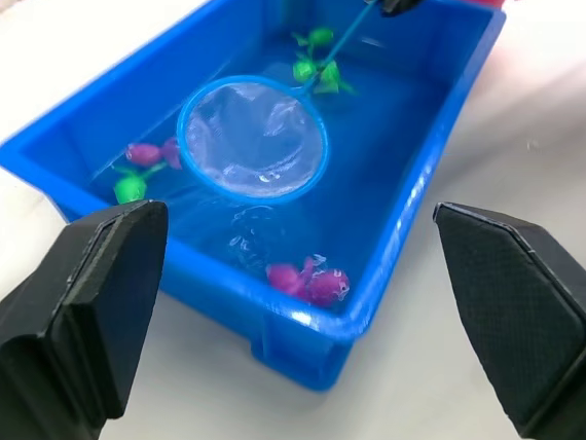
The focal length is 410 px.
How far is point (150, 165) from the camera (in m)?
0.250
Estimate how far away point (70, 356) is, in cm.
5.8
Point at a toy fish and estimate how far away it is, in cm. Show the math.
Position in the image: (319, 37)
Edges: (300, 46), (327, 28)
Size in pixels = √((327 - 300)² + (46 - 28)²) = 32 px
Physical size ≈ 2.7 cm
Depth = focal length × physical size / size in pixels = 410 × 2.7 / 32 = 34.6 cm
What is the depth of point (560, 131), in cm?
32.4
